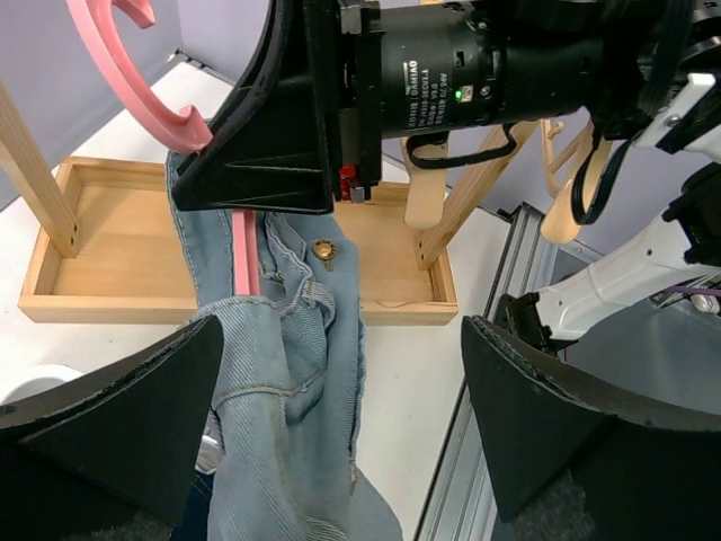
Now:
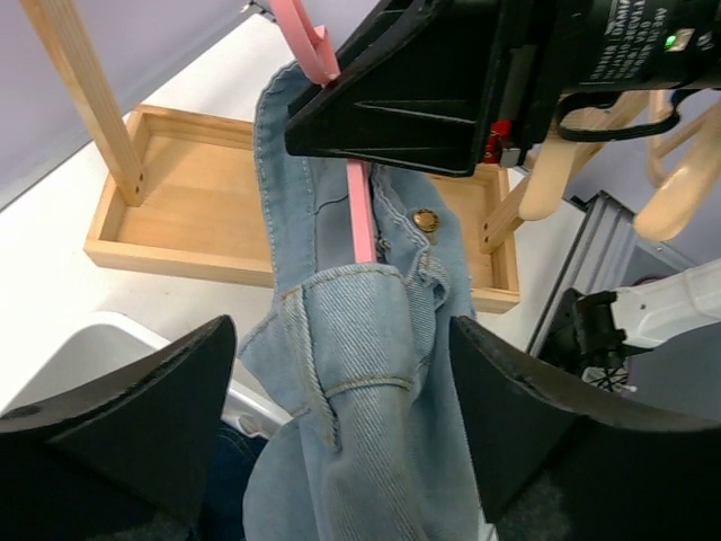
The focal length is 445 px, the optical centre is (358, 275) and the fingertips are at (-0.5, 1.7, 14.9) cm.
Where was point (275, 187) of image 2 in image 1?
[193, 234]
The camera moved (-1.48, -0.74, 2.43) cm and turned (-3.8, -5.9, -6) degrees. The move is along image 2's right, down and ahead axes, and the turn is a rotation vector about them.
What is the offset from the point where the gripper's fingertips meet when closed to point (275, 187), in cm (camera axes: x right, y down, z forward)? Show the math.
Same point in image 1: (193, 234)
Lens distortion: too large to triangulate
Depth by eye ≈ 21.3 cm
Right of the camera = (x − centre x) × depth ÷ focal length = (275 − 358) × 21.3 ÷ 445 = -4.0 cm
Down from the camera = (y − centre y) × depth ÷ focal length = (187 − 275) × 21.3 ÷ 445 = -4.2 cm
Offset = (right, down, depth) − fingertips = (-4.0, -4.2, 21.3) − (-0.5, 1.7, 14.9) = (-3.5, -5.9, 6.4) cm
Between the fingers? no
